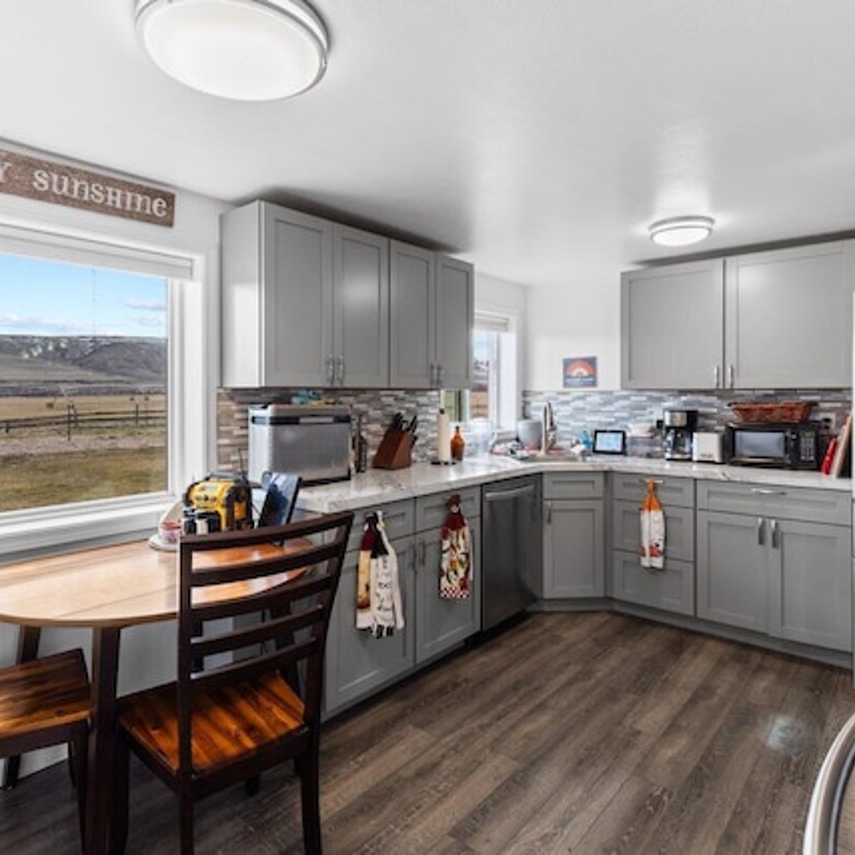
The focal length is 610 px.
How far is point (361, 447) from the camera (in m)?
3.395
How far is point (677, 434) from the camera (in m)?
3.822
